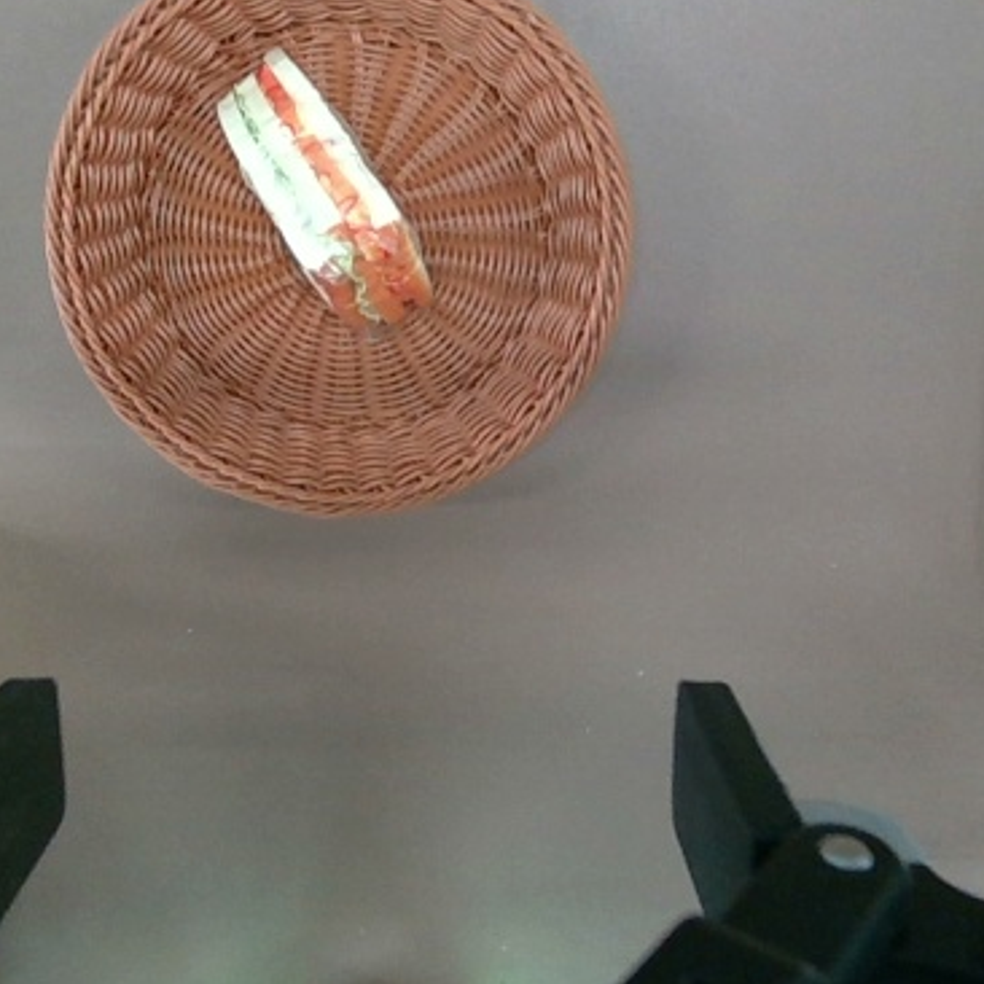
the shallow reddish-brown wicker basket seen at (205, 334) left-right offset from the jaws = Left: 4.8 inches.
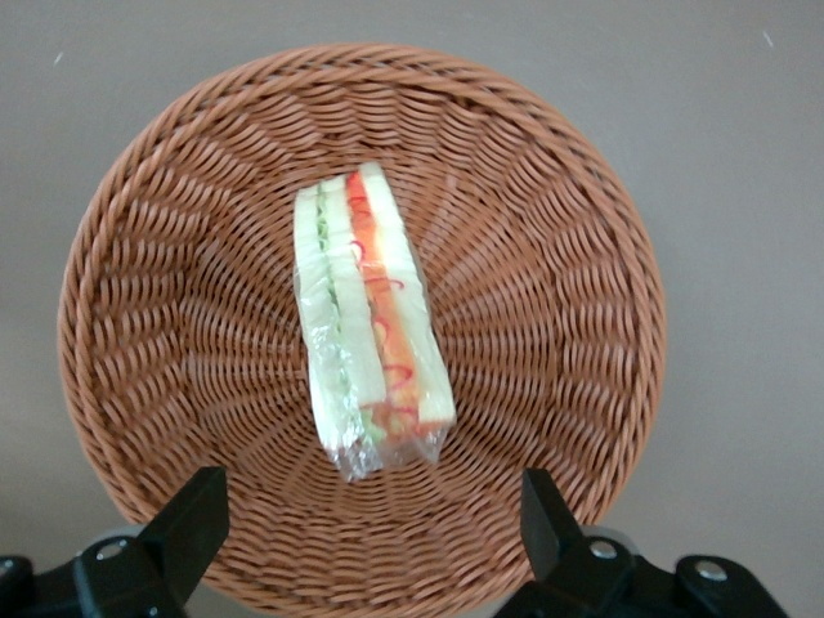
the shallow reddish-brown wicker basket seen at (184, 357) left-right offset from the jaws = Left: 4.7 inches.
